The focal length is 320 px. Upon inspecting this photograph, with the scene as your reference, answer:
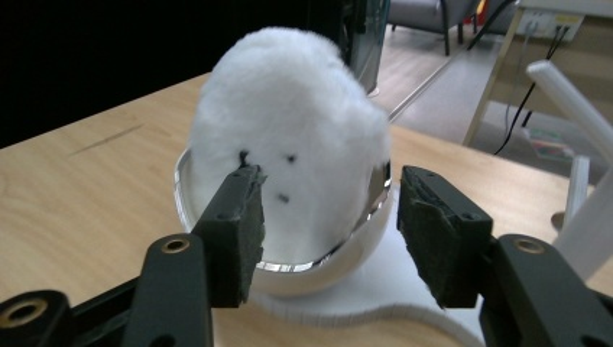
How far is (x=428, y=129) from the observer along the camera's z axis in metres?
1.743

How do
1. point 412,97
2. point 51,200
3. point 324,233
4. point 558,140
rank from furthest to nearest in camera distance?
point 412,97, point 558,140, point 51,200, point 324,233

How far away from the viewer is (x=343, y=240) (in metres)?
0.156

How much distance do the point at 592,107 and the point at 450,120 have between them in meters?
1.895

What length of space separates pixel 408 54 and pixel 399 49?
13.5 centimetres

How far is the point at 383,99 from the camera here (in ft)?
6.692

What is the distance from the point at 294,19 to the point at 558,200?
1.155m

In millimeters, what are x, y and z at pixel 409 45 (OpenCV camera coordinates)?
(1025, -1258, 3084)

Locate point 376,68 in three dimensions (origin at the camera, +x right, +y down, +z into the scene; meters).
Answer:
(0.440, -0.649, 1.949)

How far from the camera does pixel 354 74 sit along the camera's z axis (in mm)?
1601

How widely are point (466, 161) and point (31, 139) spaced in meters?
0.509

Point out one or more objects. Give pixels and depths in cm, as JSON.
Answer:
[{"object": "shiny round bowl", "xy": [318, 260], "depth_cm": 15.8}]

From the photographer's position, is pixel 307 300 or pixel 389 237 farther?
pixel 389 237

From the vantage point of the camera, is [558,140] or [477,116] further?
[558,140]

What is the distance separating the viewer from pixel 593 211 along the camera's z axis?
129 millimetres

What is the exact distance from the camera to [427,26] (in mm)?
2916

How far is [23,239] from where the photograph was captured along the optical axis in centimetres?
25.2

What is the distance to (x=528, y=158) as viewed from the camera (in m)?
1.527
